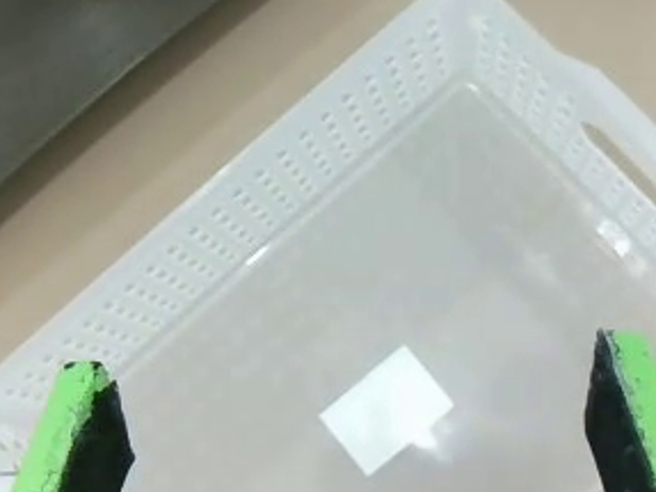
Operator: Tell me the width of the small white label at (389, 415) in the real world. I need it in centimetres. Just the number.
Robot: 5.1
